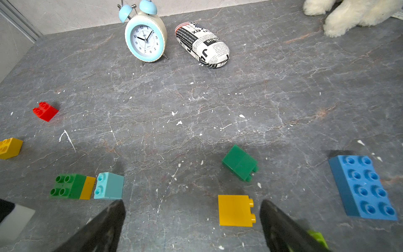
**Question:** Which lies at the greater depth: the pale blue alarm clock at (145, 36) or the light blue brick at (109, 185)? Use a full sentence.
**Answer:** From the camera's viewpoint, the farther of the pale blue alarm clock at (145, 36) and the light blue brick at (109, 185) is the pale blue alarm clock.

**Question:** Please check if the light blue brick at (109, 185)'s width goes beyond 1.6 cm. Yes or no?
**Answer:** yes

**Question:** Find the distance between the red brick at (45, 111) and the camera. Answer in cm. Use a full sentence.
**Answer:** The distance from the camera to the red brick at (45, 111) is 31.0 cm.

